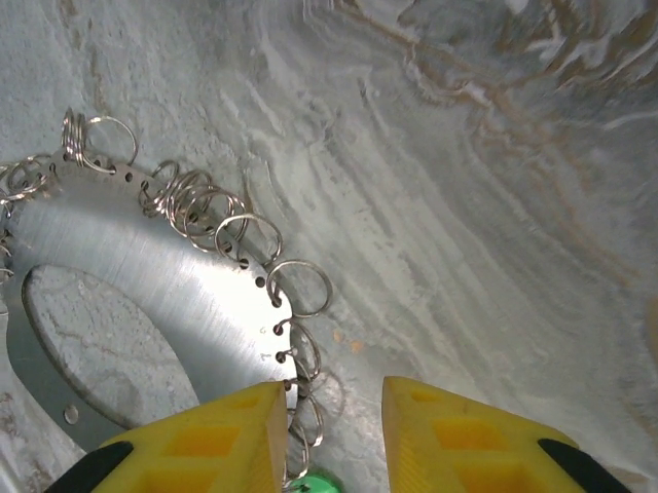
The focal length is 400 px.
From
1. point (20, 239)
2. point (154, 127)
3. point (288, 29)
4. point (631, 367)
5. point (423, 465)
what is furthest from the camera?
point (20, 239)

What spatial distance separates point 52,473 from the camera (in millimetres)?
185

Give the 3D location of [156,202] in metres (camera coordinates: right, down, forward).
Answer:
(-0.072, -0.018, 0.165)

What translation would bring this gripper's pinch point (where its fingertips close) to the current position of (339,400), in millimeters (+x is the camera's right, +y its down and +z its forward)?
(2, 18, 45)

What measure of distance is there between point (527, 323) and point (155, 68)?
6.78 inches

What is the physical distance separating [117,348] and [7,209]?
3.78 inches

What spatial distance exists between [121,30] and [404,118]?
0.135m

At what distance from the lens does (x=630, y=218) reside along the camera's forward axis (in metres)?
0.111

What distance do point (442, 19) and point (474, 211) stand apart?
0.208 feet

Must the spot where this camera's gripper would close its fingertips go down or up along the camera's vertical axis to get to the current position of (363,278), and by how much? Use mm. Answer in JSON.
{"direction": "up", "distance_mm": 25}

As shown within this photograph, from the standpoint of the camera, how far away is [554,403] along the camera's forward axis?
0.116 metres

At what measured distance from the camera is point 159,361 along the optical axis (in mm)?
165

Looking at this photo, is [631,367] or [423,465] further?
[631,367]

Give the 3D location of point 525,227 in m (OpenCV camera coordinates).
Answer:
(0.059, -0.006, 0.120)

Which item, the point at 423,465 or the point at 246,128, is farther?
the point at 246,128

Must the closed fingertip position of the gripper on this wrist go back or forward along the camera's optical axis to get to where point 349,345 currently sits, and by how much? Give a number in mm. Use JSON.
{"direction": "forward", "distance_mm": 45}

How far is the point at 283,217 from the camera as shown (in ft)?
0.482

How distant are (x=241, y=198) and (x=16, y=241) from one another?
0.128 m

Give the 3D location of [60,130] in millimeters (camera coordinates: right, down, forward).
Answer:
(-127, -55, 187)

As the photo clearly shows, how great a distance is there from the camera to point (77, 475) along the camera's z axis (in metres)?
0.057

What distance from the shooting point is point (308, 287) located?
143mm

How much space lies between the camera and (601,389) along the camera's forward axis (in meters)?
0.113

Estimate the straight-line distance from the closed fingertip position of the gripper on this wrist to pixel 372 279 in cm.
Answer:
5.0

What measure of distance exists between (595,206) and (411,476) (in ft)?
0.308

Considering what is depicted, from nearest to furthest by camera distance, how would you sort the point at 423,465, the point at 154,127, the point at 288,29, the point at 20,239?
the point at 423,465 → the point at 288,29 → the point at 154,127 → the point at 20,239

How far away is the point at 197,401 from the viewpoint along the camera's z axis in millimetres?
158
